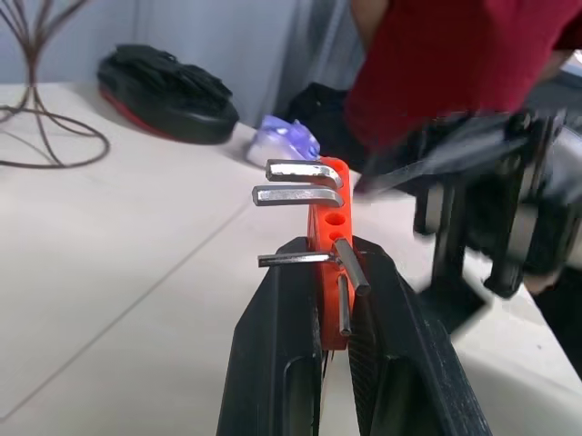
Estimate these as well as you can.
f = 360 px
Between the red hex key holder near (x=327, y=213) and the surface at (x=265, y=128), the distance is 0.47 meters.
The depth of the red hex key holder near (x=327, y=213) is 0.09 meters.
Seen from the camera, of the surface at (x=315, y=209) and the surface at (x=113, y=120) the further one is the surface at (x=113, y=120).
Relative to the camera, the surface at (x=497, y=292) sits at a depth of 0.15 meters.
